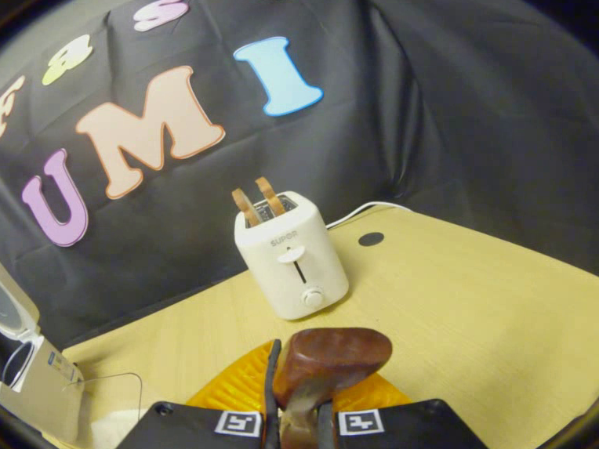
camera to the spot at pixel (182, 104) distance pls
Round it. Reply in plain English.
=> The distance from the camera to the spot at pixel (182, 104) is 54 centimetres.
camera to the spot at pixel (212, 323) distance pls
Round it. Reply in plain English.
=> The distance from the camera to the spot at pixel (212, 323) is 42 centimetres.
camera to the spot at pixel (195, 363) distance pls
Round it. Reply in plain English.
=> The distance from the camera to the spot at pixel (195, 363) is 32 centimetres.
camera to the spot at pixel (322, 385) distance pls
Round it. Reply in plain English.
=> The distance from the camera to the spot at pixel (322, 385) is 6 centimetres.
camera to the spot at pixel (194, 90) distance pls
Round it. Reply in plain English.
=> The distance from the camera to the spot at pixel (194, 90) is 54 centimetres.
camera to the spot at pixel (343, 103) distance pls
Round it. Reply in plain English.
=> The distance from the camera to the spot at pixel (343, 103) is 60 centimetres.
